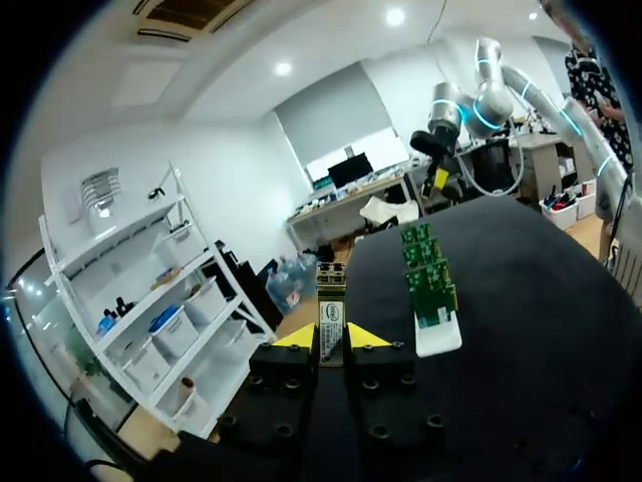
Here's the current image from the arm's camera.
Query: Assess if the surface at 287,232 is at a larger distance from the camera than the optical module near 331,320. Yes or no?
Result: Yes
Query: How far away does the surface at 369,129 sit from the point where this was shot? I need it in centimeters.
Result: Approx. 281.4 cm
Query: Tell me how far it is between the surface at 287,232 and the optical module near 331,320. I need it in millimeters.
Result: Approx. 3059 mm
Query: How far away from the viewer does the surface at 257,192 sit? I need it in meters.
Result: Approx. 2.708 m
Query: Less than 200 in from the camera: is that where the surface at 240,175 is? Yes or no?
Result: Yes
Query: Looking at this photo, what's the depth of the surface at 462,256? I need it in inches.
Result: Approx. 18.4 in
